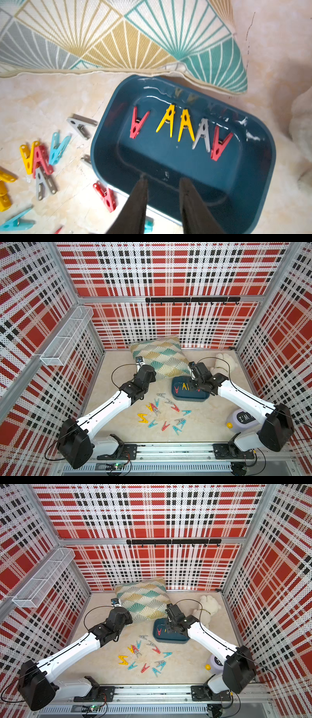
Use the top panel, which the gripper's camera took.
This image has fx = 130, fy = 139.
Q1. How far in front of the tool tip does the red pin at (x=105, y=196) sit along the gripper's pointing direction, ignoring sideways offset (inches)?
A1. 3.3

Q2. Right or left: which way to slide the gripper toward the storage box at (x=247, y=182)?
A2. right

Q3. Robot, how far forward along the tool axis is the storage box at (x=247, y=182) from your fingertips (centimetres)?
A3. 7.5

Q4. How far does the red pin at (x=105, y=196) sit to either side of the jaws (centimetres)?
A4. 10.2 left

